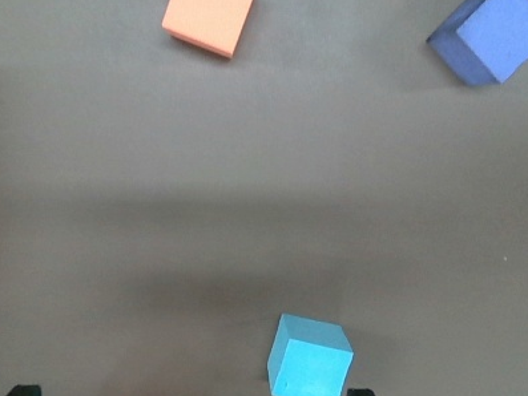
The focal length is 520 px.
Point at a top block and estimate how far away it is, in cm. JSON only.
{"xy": [498, 27], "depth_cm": 40.3}
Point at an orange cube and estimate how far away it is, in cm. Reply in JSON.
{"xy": [208, 7], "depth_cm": 39.4}
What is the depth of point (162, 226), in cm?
49.3
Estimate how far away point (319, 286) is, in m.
0.508
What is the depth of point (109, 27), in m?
0.456
